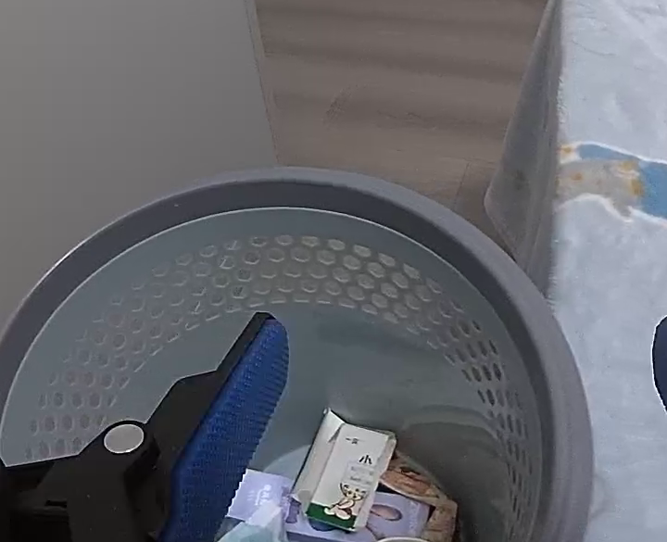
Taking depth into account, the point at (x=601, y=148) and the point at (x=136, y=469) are 0.288 m apart.
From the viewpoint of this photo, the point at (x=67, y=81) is 0.466 m away.
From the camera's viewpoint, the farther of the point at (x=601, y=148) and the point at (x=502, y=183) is the point at (x=502, y=183).
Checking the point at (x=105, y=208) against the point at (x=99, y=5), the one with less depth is the point at (x=99, y=5).
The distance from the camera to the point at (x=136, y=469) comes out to 0.078 m.
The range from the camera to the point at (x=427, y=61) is 1.181 m.
